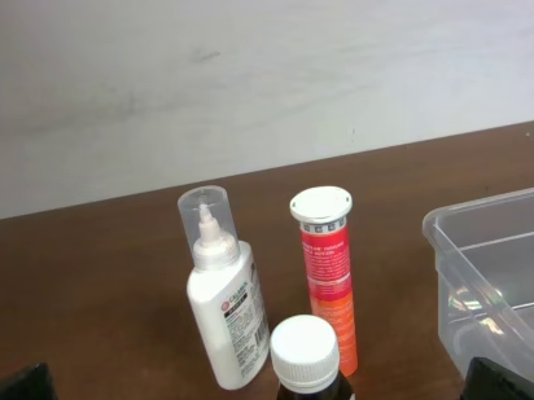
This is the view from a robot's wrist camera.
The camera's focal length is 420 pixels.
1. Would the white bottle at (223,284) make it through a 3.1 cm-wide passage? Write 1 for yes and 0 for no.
0
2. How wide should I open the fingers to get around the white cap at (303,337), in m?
Just about 0.029 m.
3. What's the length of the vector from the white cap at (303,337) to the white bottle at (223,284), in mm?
About 83 mm.
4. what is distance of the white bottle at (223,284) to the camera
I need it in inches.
Estimated at 10.0 in.
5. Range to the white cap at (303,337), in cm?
I'd say 18.4 cm.
